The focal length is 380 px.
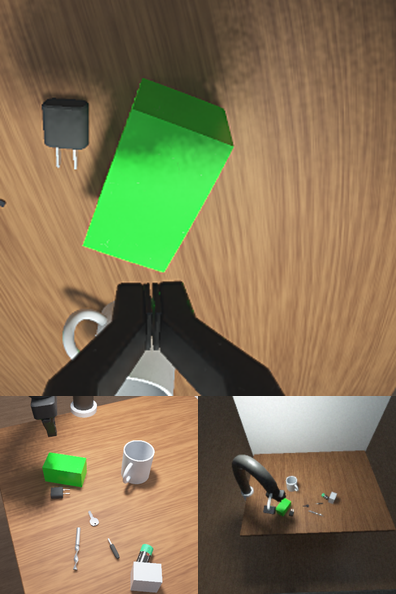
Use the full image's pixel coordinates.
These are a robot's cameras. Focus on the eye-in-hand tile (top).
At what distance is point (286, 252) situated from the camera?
0.32 meters

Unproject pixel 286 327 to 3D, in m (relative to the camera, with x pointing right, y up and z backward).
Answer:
(0.097, -0.136, -0.384)

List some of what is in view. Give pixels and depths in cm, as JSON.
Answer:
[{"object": "block", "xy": [159, 176], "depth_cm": 21.1}, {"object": "charger", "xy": [66, 125], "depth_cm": 23.1}]

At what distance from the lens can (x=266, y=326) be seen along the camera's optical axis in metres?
0.38

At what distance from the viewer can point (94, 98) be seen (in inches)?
9.37

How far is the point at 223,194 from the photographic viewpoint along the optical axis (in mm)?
285

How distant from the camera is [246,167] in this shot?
0.891 ft

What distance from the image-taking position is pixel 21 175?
271 mm

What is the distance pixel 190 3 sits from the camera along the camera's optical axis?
20.6 centimetres

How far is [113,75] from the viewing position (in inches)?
9.03
